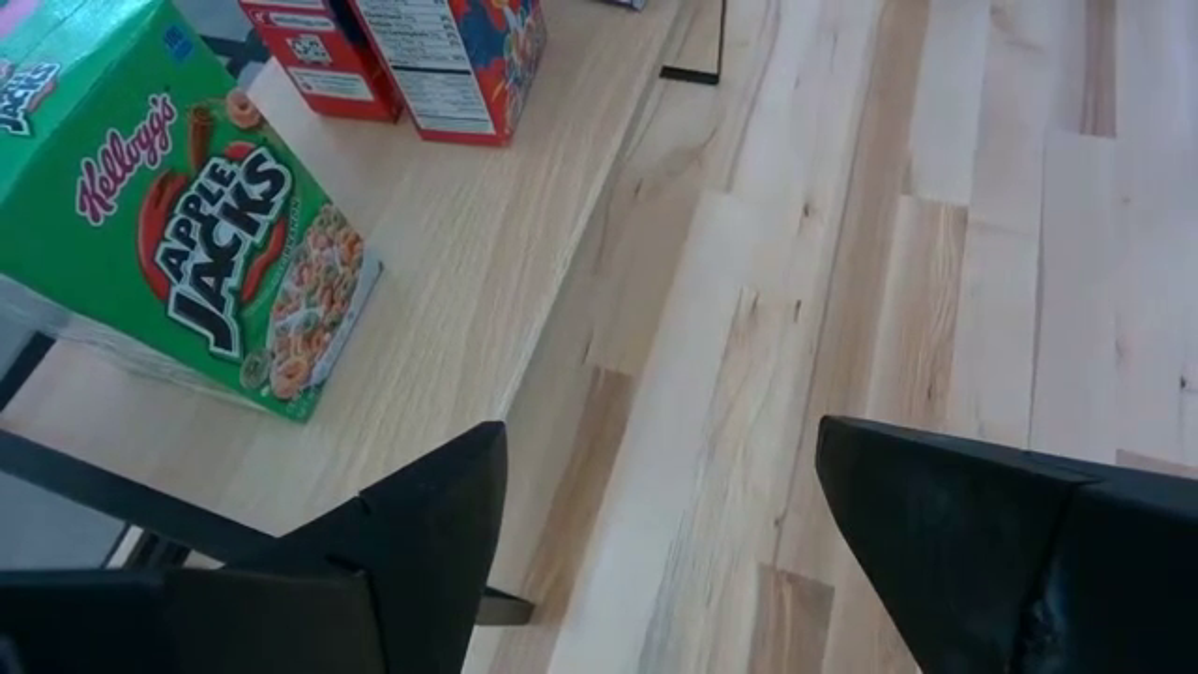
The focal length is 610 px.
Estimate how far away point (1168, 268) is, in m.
0.368
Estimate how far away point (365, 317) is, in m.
0.237
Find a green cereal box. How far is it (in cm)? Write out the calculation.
Position in the image: (176, 233)
Opposite edges: (100, 323), (222, 68)
Span in pixels = √((222 − 100)² + (323 − 68)²) = 283 px
Real span ≈ 7.2 cm
Depth = focal length × real span ÷ span in pixels = 610 × 7.2 ÷ 283 = 15.5 cm
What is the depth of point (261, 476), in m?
0.212
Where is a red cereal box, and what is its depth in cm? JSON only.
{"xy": [459, 47], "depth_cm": 21.9}
